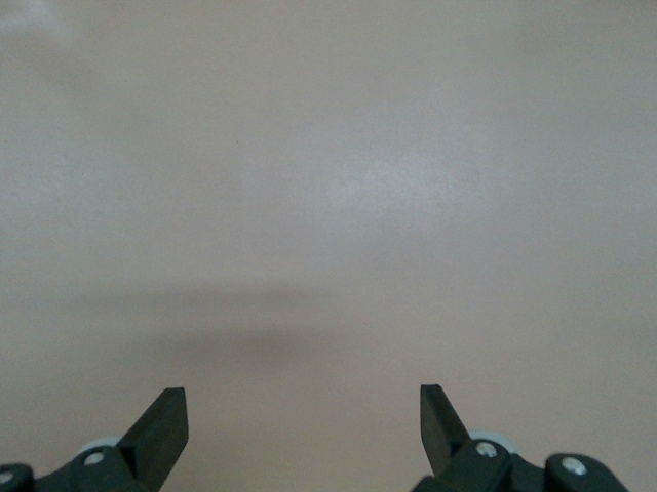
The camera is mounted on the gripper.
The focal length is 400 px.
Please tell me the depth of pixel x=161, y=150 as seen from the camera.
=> About 0.614 metres
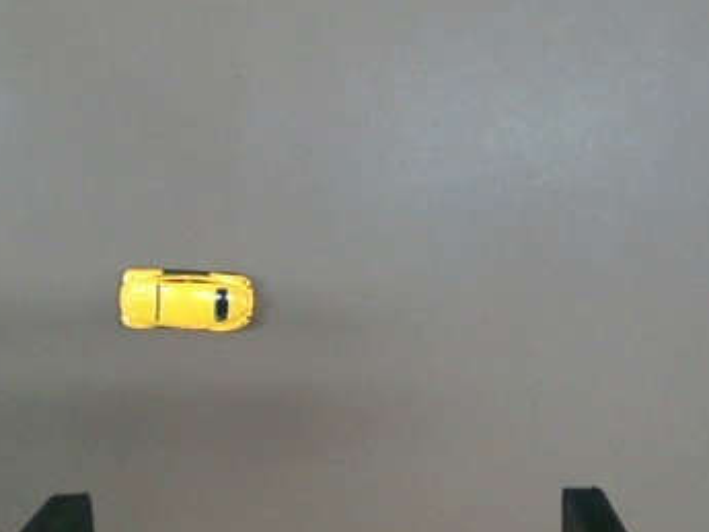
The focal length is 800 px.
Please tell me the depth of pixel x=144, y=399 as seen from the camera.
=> About 0.665 metres
